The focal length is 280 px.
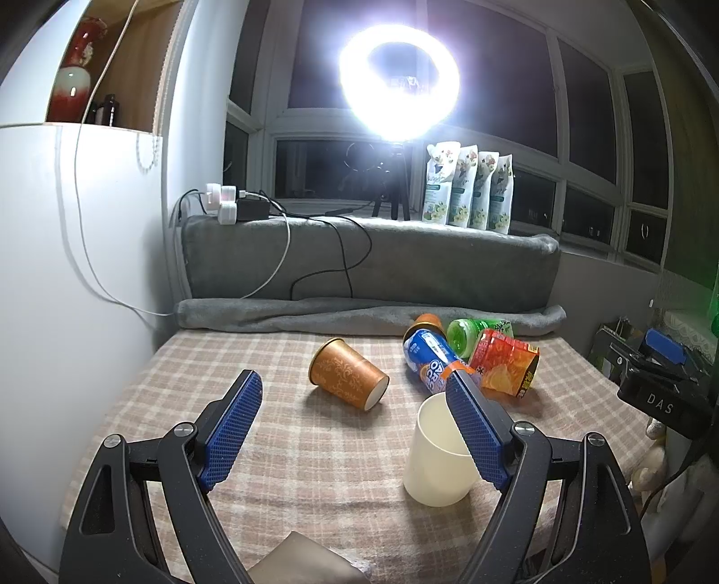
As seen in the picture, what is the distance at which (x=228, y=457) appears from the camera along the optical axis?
7.4 cm

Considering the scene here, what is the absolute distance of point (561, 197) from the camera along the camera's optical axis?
119.1 centimetres

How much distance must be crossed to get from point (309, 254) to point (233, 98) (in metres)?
0.823

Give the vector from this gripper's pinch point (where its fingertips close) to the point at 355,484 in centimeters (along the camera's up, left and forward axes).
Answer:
(-14.5, -0.1, 9.5)

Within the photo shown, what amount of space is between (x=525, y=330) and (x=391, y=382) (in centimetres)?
32.9

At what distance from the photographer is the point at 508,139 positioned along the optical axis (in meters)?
1.107

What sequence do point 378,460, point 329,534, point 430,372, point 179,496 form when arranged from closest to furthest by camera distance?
point 179,496, point 329,534, point 378,460, point 430,372

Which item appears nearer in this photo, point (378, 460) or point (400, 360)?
point (378, 460)

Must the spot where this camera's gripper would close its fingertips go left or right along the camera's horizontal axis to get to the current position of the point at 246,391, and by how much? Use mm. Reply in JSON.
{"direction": "left", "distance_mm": 42}

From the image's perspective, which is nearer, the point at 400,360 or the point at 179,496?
the point at 179,496

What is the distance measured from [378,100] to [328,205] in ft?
2.535

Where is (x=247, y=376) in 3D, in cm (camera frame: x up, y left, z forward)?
(-3.1, 4.4, 10.3)

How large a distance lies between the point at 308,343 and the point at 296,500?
28.9 cm

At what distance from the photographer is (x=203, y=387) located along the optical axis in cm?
33.3

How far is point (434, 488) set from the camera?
18.3 centimetres

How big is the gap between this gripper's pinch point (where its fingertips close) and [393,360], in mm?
321

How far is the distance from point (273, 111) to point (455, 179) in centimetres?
88.7

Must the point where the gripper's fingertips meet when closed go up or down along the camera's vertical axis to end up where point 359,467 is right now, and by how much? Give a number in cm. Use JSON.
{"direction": "down", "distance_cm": 13.8}

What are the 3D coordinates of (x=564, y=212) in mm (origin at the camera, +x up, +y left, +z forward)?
(518, -1249, 1238)

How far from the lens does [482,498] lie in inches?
7.85

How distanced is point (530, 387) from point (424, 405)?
27.5 cm

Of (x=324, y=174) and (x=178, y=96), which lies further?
(x=324, y=174)

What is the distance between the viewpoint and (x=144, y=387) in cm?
30.5

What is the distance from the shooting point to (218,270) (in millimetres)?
504

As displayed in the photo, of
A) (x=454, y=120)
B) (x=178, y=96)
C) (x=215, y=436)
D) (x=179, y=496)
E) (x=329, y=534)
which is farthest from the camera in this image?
(x=454, y=120)

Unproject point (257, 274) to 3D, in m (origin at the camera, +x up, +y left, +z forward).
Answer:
(0.048, 0.189, 0.512)

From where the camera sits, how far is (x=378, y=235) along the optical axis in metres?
0.494
